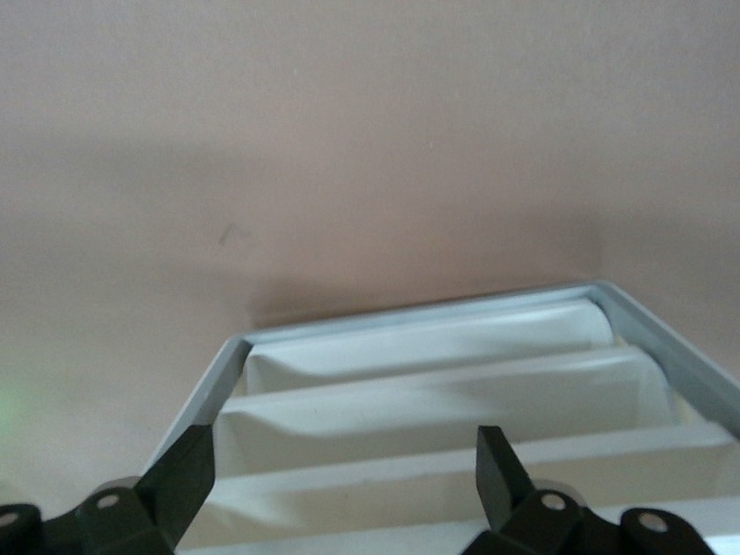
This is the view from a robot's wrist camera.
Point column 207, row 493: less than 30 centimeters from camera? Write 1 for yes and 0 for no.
1

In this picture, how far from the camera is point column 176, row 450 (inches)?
5.1 inches.

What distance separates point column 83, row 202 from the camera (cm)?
31.9 centimeters.

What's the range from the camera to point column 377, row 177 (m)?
0.303 meters.

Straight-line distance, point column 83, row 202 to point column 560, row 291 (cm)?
34.7 centimeters.

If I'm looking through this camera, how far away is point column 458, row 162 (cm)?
29.7 centimeters.

